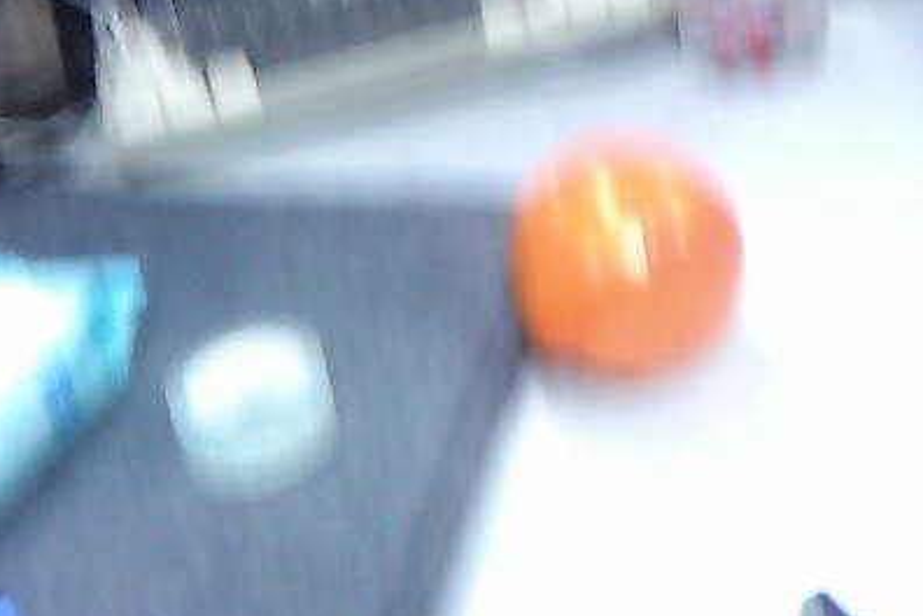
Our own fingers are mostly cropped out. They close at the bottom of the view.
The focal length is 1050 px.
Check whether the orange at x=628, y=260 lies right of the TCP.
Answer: yep
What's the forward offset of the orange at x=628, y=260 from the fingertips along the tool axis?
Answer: 193 mm.
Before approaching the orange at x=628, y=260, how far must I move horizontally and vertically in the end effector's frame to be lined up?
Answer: 43 mm right, 89 mm down.
